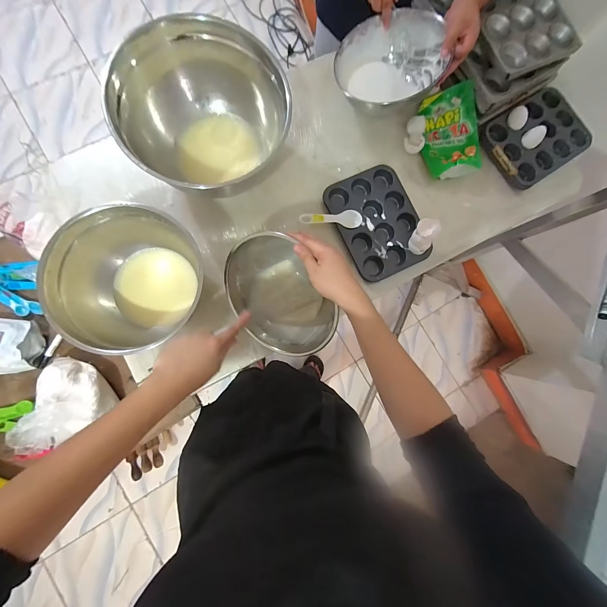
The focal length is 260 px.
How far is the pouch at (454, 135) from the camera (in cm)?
63.4
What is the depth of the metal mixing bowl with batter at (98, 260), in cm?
50.8
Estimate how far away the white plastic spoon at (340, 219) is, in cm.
61.3
